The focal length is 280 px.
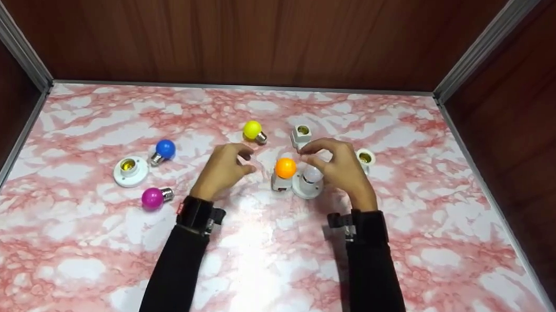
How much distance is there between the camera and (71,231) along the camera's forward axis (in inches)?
20.13

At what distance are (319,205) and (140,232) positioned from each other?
0.385 m

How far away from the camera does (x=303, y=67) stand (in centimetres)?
81.7

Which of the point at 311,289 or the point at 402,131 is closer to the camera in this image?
the point at 311,289

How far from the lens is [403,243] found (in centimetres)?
61.3

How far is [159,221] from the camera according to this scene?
55.1cm

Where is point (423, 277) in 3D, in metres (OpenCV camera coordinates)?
(0.290, 0.244, 0.583)

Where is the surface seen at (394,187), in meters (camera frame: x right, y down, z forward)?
(0.277, 0.076, 0.691)

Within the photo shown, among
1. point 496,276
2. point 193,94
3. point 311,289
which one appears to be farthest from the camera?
point 193,94

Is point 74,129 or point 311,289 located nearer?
point 311,289

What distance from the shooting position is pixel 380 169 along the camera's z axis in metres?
0.712

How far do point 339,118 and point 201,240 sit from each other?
50.8 centimetres

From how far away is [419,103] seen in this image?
876mm

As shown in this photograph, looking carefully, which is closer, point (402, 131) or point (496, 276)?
point (496, 276)

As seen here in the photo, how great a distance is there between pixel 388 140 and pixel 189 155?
1.716 feet

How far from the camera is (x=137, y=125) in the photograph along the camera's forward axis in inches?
26.57

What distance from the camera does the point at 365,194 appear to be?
0.506 m

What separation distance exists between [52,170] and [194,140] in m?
0.318

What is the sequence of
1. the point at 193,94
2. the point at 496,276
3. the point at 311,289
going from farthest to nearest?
the point at 193,94, the point at 496,276, the point at 311,289

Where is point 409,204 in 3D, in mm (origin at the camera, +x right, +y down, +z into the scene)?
(304, 113, 672)

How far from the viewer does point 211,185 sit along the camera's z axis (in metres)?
0.479

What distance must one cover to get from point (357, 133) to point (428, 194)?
0.733ft

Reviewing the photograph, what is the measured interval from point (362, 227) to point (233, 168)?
0.250 metres
